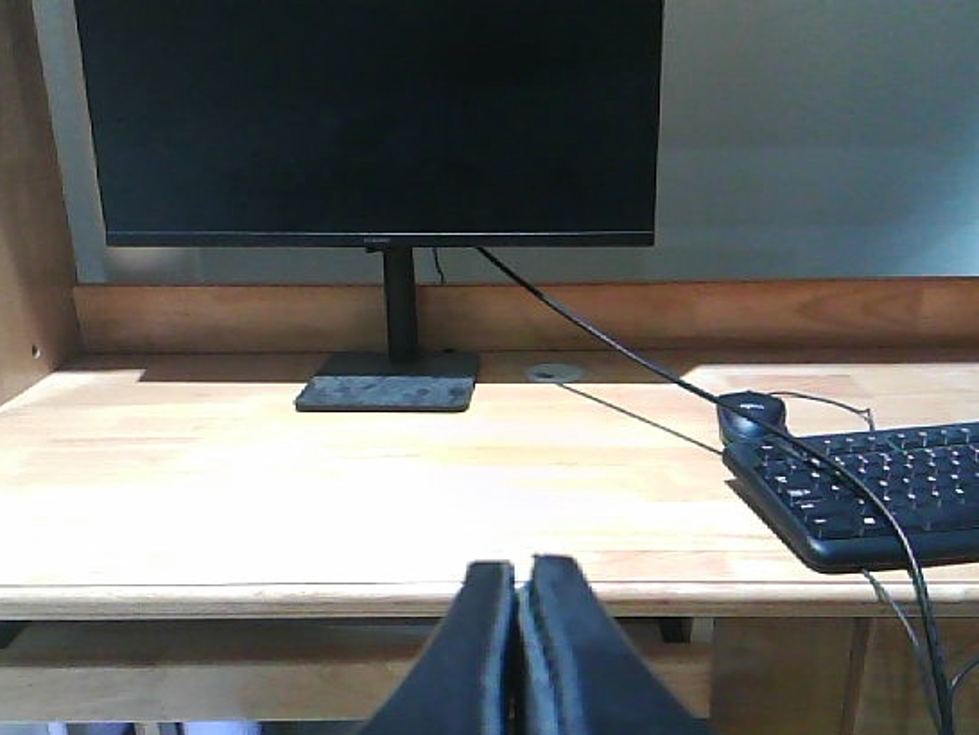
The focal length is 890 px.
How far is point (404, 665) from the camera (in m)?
0.60
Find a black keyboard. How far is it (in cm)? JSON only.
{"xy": [924, 486], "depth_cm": 63.9}
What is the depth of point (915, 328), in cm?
105.5
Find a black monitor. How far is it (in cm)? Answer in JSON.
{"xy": [368, 117], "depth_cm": 83.0}
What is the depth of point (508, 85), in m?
0.82
